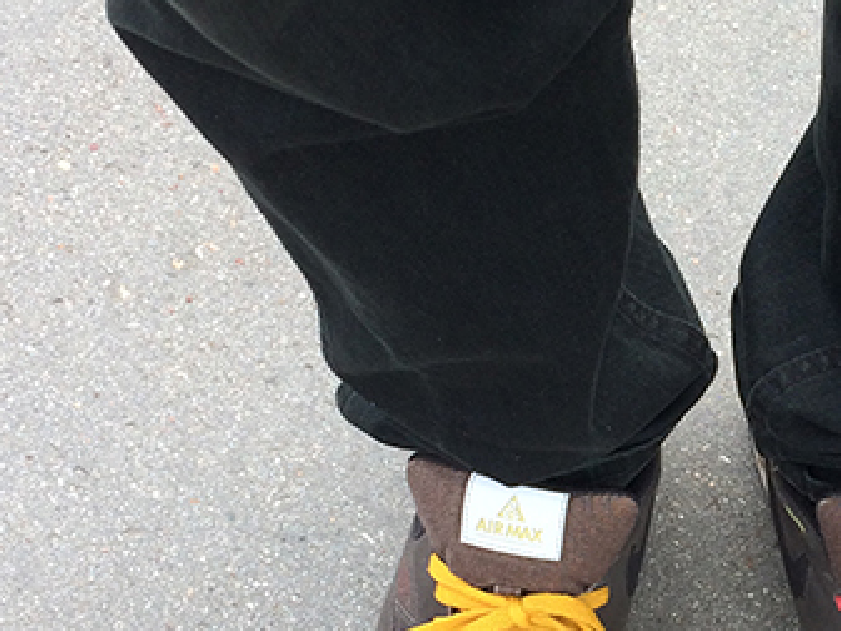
By my estimate, the shoe tongue at <519, 532> is 79 cm from the camera.
